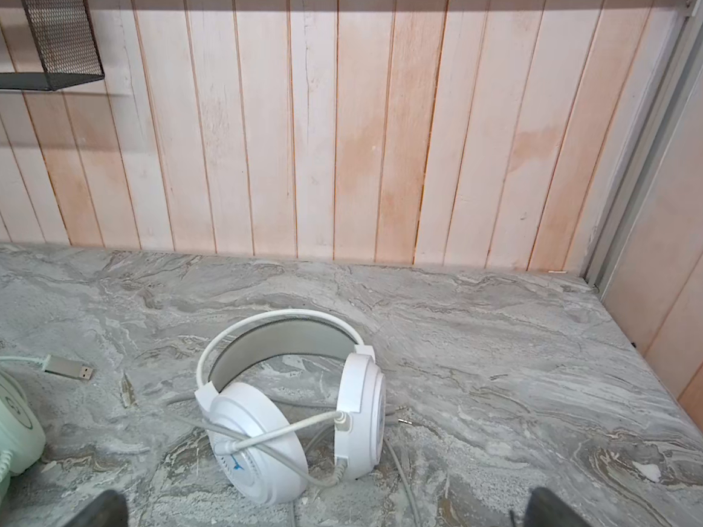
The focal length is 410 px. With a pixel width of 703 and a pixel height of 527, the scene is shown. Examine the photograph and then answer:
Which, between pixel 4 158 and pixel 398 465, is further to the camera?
pixel 4 158

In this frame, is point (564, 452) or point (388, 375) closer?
point (564, 452)

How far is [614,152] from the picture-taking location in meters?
0.614

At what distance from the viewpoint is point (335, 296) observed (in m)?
0.585

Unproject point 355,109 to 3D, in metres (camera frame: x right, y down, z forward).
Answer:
(0.003, -0.210, 0.602)

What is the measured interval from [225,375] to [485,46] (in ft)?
1.674

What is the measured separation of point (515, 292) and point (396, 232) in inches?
7.95

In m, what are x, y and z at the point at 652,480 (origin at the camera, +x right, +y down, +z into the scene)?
(0.267, 0.182, 0.377)

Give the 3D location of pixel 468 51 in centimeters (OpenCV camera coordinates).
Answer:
(15.2, -26.4, 56.5)

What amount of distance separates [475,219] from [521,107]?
0.162 m

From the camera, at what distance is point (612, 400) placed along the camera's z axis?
453 millimetres

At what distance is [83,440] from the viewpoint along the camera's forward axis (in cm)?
37.4

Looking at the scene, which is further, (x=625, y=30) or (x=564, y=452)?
(x=625, y=30)

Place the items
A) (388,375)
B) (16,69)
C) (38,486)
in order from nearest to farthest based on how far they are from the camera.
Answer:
1. (38,486)
2. (388,375)
3. (16,69)

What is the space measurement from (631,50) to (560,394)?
0.420 metres

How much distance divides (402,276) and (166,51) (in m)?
0.462

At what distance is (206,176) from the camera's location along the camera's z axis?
2.150 ft

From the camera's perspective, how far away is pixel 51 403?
16.01 inches

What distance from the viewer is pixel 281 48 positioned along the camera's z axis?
57.0 cm

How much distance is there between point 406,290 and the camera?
604mm

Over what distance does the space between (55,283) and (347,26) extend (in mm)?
550

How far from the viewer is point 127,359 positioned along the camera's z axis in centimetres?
46.4

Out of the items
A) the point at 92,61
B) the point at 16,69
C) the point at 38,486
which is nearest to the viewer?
the point at 38,486
